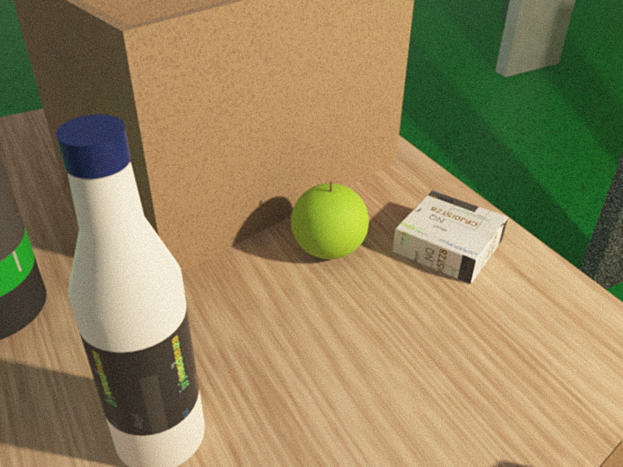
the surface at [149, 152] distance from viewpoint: 0.469 m
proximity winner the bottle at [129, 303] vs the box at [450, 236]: the bottle
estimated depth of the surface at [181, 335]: 0.351 m
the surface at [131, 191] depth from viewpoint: 0.299 m
